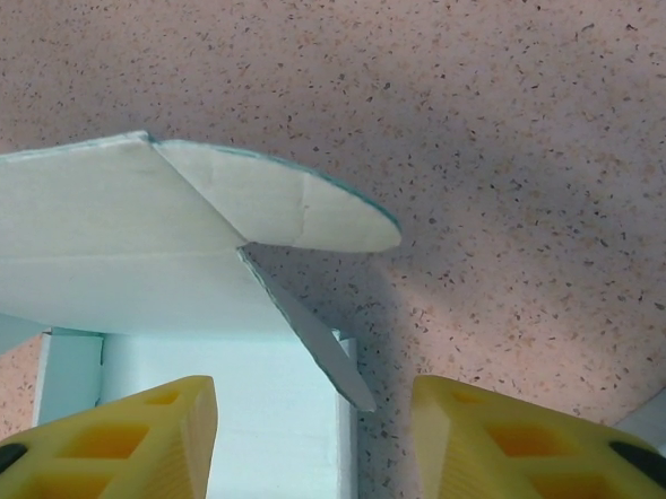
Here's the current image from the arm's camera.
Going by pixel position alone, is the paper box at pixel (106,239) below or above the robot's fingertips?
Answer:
above
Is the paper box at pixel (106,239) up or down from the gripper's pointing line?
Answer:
up
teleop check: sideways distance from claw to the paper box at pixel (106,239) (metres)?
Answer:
0.04 meters to the left
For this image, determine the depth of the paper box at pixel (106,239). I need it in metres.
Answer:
0.10 meters
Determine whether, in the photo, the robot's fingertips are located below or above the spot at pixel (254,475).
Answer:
above
